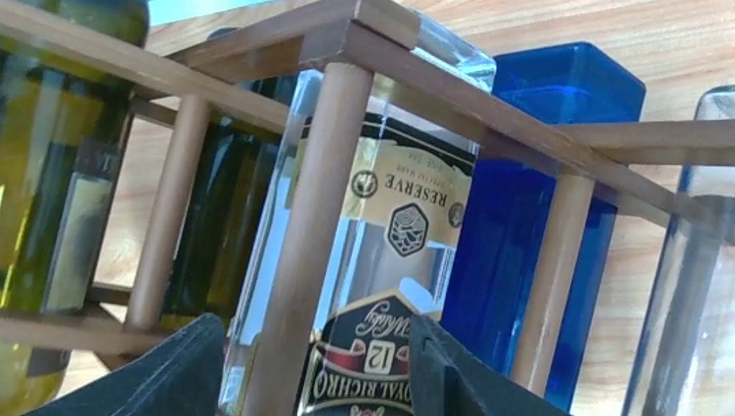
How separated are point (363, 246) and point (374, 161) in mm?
28

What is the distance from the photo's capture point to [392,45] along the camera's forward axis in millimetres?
153

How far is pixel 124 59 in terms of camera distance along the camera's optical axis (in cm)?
21.2

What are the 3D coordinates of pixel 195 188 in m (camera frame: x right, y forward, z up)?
(-0.077, 0.260, 0.008)

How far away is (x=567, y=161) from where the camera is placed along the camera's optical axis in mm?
201

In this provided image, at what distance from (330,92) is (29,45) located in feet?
0.432

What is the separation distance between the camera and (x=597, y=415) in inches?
13.93

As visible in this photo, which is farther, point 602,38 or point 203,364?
point 602,38

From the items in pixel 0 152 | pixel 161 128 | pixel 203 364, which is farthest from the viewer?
pixel 161 128

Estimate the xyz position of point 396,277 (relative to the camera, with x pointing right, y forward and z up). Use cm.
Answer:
(1.0, 20.4, -2.4)

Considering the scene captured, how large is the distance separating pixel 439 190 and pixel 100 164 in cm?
13.7

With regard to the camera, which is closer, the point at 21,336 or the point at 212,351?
the point at 212,351

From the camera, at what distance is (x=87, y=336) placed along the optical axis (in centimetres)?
20.8

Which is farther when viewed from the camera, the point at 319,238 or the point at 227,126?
the point at 227,126

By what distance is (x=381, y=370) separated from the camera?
0.197m

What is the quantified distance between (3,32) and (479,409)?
201 mm

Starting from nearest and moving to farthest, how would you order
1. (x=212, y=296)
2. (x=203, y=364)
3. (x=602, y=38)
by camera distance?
(x=203, y=364), (x=212, y=296), (x=602, y=38)

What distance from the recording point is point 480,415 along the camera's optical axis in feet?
0.268

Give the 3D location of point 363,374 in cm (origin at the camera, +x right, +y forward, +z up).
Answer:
(-0.1, 19.4, -5.6)

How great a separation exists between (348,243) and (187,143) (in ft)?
0.276

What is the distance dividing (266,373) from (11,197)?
136mm

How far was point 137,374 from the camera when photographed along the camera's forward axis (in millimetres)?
97

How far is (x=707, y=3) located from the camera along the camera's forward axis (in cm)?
37.3
